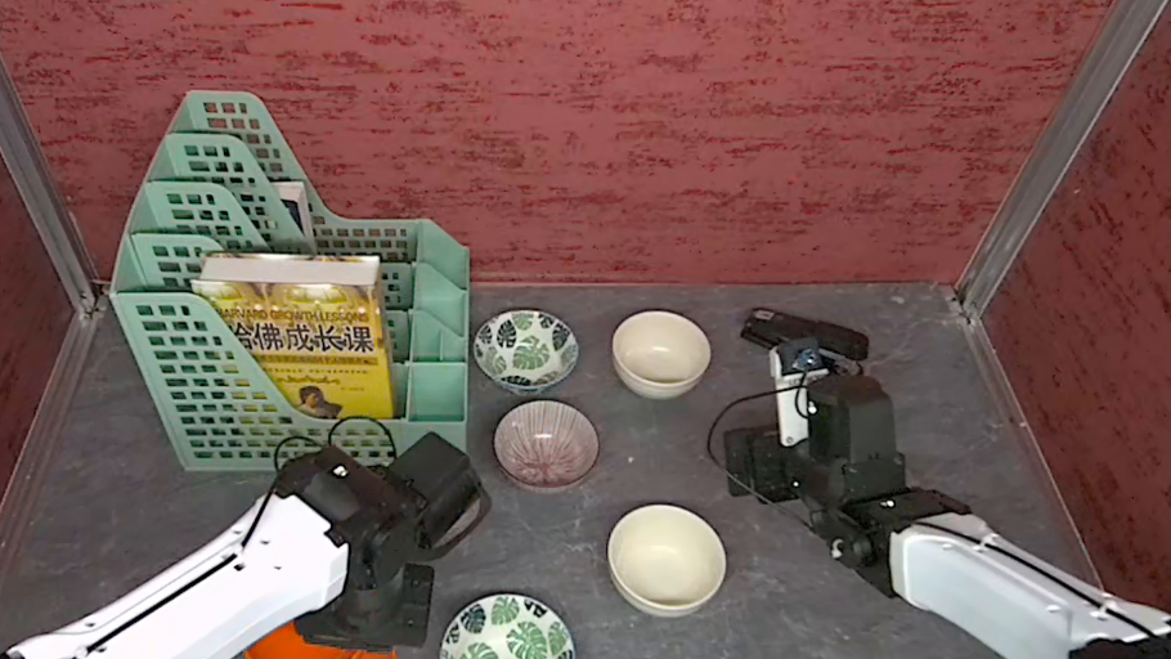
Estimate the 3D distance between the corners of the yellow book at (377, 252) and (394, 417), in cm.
20.1
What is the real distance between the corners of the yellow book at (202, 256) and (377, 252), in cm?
16.7
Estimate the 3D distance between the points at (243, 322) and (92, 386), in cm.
34.9
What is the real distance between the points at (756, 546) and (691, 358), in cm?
24.3
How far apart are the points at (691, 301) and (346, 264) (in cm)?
53.0
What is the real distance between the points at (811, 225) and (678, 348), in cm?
25.2
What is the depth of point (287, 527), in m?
0.547
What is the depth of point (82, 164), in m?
1.122
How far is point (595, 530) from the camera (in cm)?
100.4
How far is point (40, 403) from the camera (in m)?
1.173
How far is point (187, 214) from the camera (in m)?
0.974
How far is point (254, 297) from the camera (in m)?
0.864
